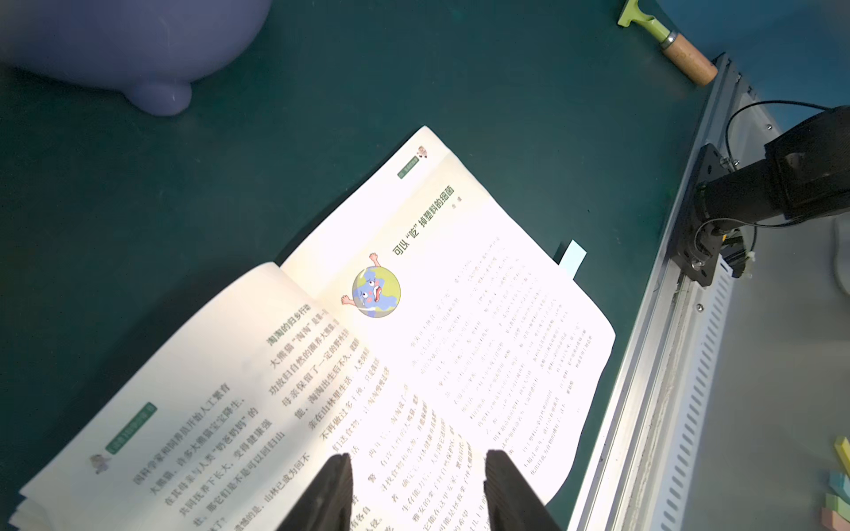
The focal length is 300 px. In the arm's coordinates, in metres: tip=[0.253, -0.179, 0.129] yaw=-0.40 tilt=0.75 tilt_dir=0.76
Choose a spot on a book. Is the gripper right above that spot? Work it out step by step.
Book: at (417, 347)
Where the gripper would land: (372, 397)
Error right in the image ≈ 0.036 m
Error up in the image ≈ 0.024 m
Image right, in the arm's axes = (cos(yaw), sin(yaw)) = (cos(-0.40), sin(-0.40)) = (0.921, -0.389)
Image up, in the arm's axes = (-sin(yaw), cos(yaw)) = (0.389, 0.921)
Move = error right * image right + error up * image up = 0.036 * (0.921, -0.389) + 0.024 * (0.389, 0.921) = (0.042, 0.008) m
New position = tip + move = (0.253, -0.179) + (0.042, 0.008) = (0.295, -0.171) m
Distance to move = sqrt(0.042^2 + 0.008^2) = 0.043 m
Lined up (within 0.02 m)? 0.043 >= 0.02, so no
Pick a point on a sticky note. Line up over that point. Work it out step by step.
Sticky note: at (573, 255)
Where the gripper would land: (372, 397)
Error right in the image ≈ 0.197 m
Error up in the image ≈ 0.103 m
Image right, in the arm's axes = (cos(yaw), sin(yaw)) = (cos(-0.40), sin(-0.40)) = (0.921, -0.389)
Image up, in the arm's axes = (-sin(yaw), cos(yaw)) = (0.389, 0.921)
Move = error right * image right + error up * image up = 0.197 * (0.921, -0.389) + 0.103 * (0.389, 0.921) = (0.222, 0.018) m
New position = tip + move = (0.253, -0.179) + (0.222, 0.018) = (0.475, -0.161) m
Distance to move = sqrt(0.222^2 + 0.018^2) = 0.223 m
Lined up already (within 0.02 m)? 0.223 >= 0.02, so no
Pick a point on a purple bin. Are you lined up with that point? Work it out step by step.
Purple bin: at (137, 48)
Where the gripper would land: (372, 397)
Error right in the image ≈ -0.121 m
Error up in the image ≈ 0.158 m
Image right, in the arm's axes = (cos(yaw), sin(yaw)) = (cos(-0.40), sin(-0.40)) = (0.921, -0.389)
Image up, in the arm's axes = (-sin(yaw), cos(yaw)) = (0.389, 0.921)
Move = error right * image right + error up * image up = -0.121 * (0.921, -0.389) + 0.158 * (0.389, 0.921) = (-0.050, 0.193) m
New position = tip + move = (0.253, -0.179) + (-0.050, 0.193) = (0.203, 0.014) m
Distance to move = sqrt((-0.050)^2 + 0.193^2) = 0.199 m
Lined up (within 0.02 m)? 0.199 >= 0.02, so no
